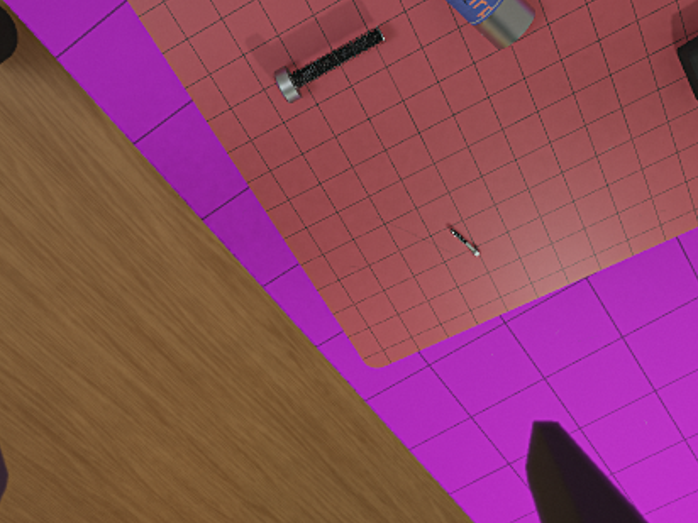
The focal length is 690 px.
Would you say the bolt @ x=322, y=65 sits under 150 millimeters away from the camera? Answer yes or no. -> No
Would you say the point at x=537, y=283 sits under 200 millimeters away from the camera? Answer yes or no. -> No
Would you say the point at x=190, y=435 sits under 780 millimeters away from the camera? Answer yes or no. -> No
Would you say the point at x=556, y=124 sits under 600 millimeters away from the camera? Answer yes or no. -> Yes
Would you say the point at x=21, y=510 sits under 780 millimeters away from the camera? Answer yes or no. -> No
